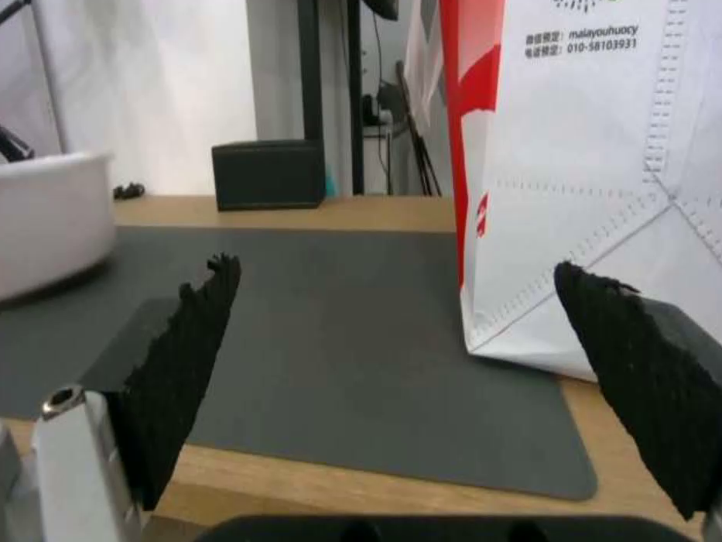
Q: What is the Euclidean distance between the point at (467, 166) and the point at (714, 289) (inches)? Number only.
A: 5.8
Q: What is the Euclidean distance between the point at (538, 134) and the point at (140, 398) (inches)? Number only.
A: 9.1
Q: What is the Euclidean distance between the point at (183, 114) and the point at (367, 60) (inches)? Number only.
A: 78.8
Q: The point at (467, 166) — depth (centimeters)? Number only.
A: 26.7
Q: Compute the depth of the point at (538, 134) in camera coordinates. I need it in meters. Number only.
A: 0.230
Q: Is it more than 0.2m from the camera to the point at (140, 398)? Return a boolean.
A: False
